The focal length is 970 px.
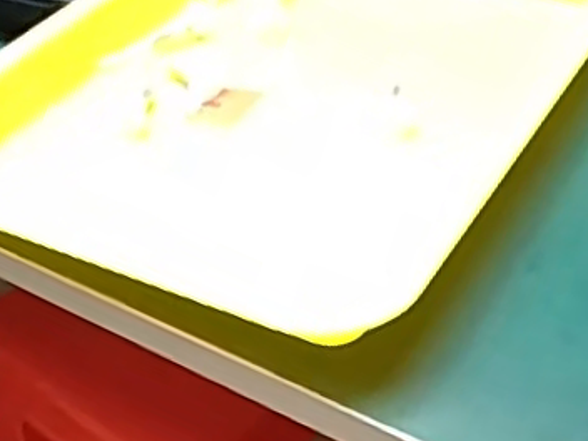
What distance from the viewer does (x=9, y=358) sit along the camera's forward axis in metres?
0.75

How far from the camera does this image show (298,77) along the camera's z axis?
49.6 centimetres

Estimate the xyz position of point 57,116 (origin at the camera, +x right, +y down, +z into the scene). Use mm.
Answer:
(-116, -51, 483)

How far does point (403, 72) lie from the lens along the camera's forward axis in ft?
1.59

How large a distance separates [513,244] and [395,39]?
6.32 inches

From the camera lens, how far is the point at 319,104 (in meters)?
0.48

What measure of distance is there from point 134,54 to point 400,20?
0.14 m

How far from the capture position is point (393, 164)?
17.51 inches

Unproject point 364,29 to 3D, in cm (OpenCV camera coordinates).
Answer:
(3.7, -10.0, 52.0)

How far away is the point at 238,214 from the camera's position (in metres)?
0.43

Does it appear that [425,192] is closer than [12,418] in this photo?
Yes

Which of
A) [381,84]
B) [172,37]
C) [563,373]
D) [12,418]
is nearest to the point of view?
[563,373]

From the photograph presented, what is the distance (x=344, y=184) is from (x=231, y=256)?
0.06 metres

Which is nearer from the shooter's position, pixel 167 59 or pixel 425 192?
pixel 425 192

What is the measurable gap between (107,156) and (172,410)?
24.4 cm

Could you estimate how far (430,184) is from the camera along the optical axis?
43.3cm

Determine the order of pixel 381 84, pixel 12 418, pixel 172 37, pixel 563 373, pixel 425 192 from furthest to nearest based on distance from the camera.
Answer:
pixel 12 418 > pixel 172 37 > pixel 381 84 > pixel 425 192 > pixel 563 373

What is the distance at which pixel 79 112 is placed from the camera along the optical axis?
1.583 ft

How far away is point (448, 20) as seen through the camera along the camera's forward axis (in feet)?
1.69

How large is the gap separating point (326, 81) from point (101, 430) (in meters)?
0.33

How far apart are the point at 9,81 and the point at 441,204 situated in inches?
8.64

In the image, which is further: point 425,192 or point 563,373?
point 425,192

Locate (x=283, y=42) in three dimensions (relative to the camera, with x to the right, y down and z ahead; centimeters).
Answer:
(-0.6, -9.5, 53.0)
